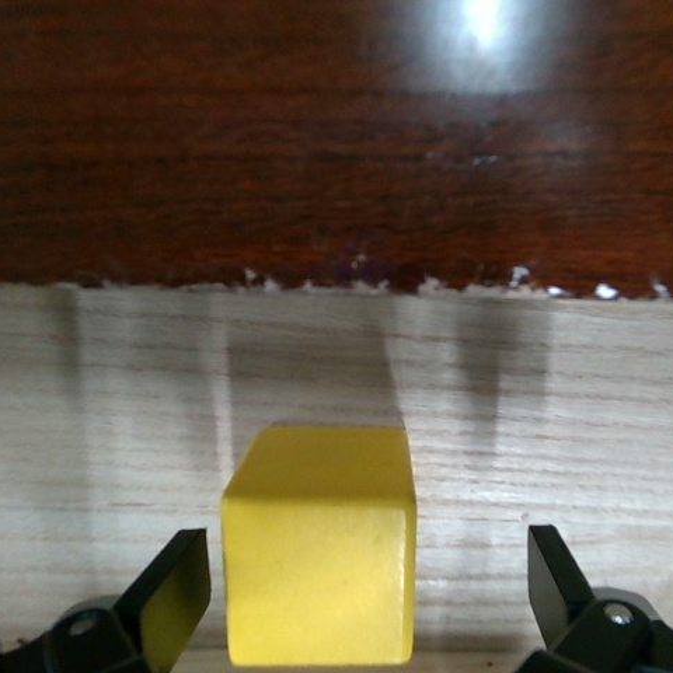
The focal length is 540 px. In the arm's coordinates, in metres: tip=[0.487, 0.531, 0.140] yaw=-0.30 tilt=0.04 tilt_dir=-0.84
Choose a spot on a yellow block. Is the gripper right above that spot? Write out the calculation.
Yellow block: pixel (321, 539)
Going straight down, the gripper lands at: (368, 536)
Error right in the picture ≈ -0.010 m
Error up in the picture ≈ 0.015 m
Picture right, in the arm's axes = (cos(yaw), sin(yaw)) = (cos(-0.30), sin(-0.30)) = (0.955, -0.296)
Picture up, in the arm's axes = (-sin(yaw), cos(yaw)) = (0.296, 0.955)
Move = error right × picture right + error up × picture up = -0.010 × (0.955, -0.296) + 0.015 × (0.296, 0.955) = (-0.005, 0.017) m
New position = tip + move = (0.487, 0.531) + (-0.005, 0.017) = (0.482, 0.548) m
Length of the move = √((-0.005)² + 0.017²) = 0.018 m
Lined up (within 0.02 m)? 0.018 < 0.02, so yes
